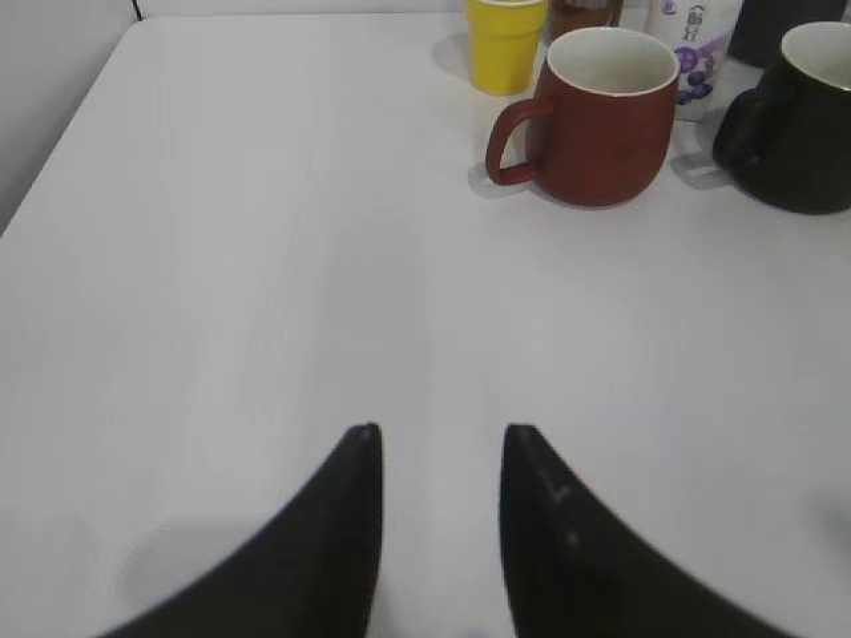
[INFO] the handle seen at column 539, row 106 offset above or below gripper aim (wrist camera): 4.2 centimeters up
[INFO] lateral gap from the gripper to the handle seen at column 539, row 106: 6.1 centimeters right
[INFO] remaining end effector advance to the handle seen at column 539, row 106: 29.7 centimeters
